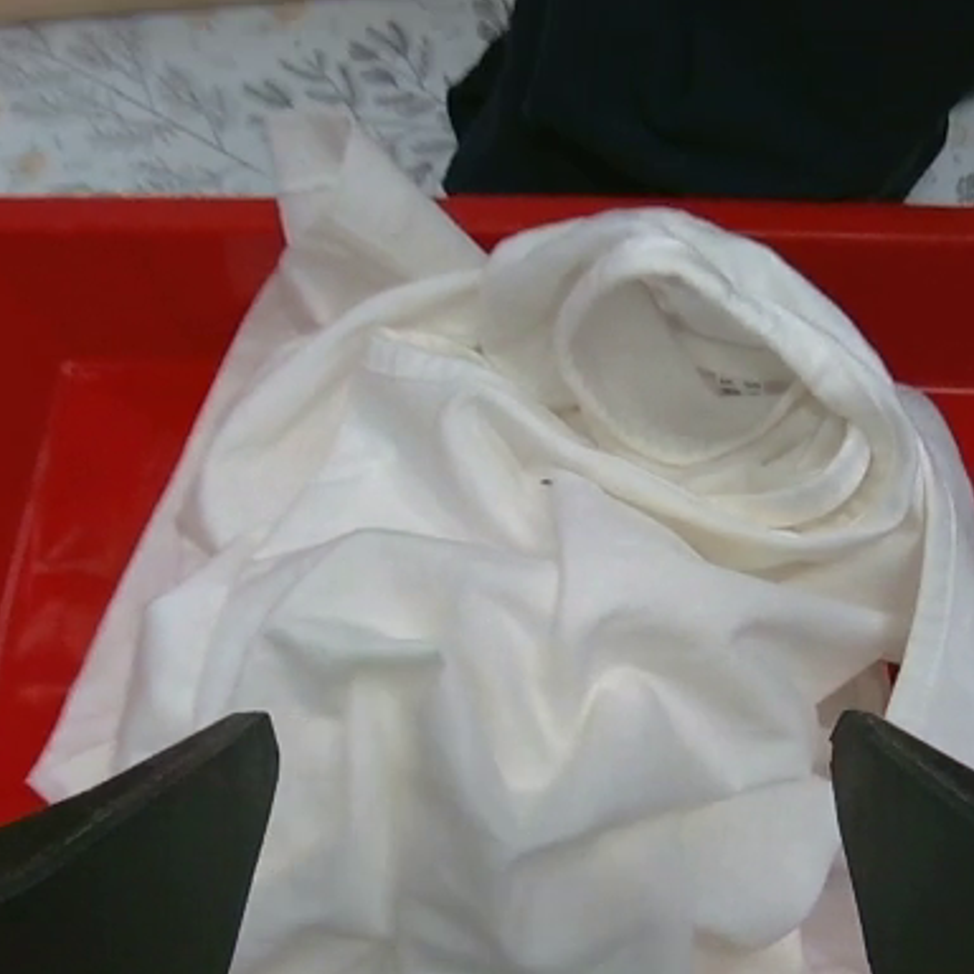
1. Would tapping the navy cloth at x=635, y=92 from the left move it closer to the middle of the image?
no
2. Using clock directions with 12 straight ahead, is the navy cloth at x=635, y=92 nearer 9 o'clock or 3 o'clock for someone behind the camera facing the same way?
3 o'clock
